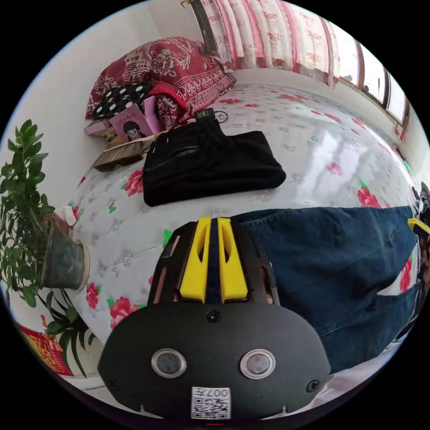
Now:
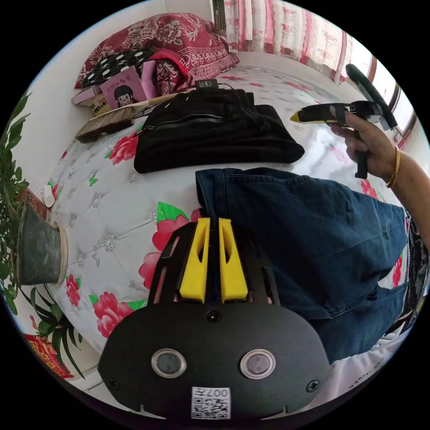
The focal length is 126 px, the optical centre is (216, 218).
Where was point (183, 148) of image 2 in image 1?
[180, 187]
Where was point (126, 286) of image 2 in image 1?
[139, 293]
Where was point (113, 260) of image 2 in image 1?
[129, 272]
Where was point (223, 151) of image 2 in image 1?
[212, 186]
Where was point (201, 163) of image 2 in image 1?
[196, 197]
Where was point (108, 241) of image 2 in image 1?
[126, 258]
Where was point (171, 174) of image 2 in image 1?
[174, 207]
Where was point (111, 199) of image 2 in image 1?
[128, 226]
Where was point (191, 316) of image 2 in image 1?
on the gripper
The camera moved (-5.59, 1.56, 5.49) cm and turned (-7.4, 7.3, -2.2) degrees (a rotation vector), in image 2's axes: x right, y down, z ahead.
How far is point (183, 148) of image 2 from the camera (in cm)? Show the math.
Same point in image 1: (180, 187)
Lens distortion: too large to triangulate
Estimated depth ≈ 21.5 cm
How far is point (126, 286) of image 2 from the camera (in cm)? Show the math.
Same point in image 1: (139, 293)
Lens distortion: too large to triangulate
Estimated depth ≈ 17.2 cm
